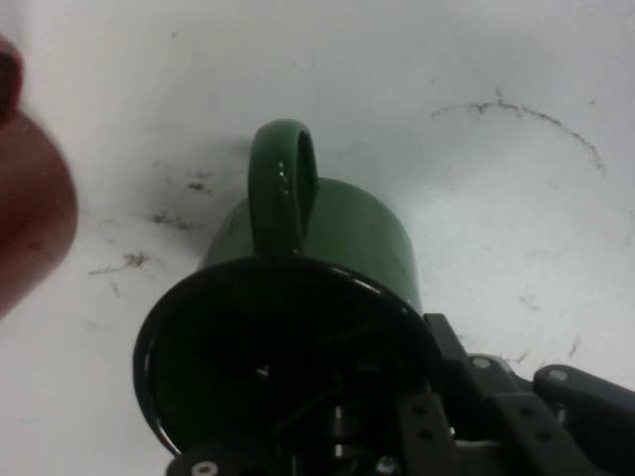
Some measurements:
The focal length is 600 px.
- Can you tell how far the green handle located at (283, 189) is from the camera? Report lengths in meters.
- The estimated depth of the green handle located at (283, 189) from the camera is 0.138m.
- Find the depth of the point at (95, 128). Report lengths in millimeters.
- The z-distance from the camera to the point at (95, 128) is 243mm.
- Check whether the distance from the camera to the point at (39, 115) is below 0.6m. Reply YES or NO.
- YES
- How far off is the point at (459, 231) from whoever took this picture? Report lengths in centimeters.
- The estimated depth of the point at (459, 231) from the camera is 24.7cm.
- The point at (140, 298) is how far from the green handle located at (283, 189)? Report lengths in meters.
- The Euclidean distance from the green handle located at (283, 189) to the point at (140, 298) measures 0.161m.
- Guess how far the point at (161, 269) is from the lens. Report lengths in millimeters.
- Looking through the camera, the point at (161, 269) is about 266mm away.
